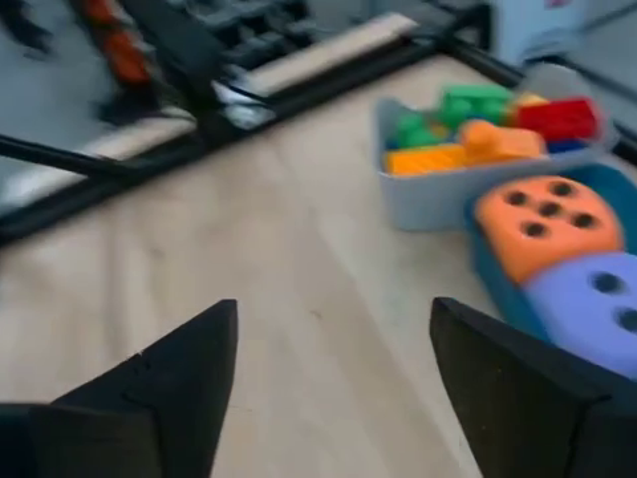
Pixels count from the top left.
Where along the depth axis is the surface at <195, 198>, counting from the camera, in centimetres?
56.3 cm
The surface at <340, 179> — depth, in centimetres?
52.5 cm
How far into the scene is the surface at <264, 102>, counting from the camera, in centimetres?
63.6 cm
Relative to the orange die near <548, 227>, how far back does the surface at <352, 157> sit, in centimetres?
23.4 cm
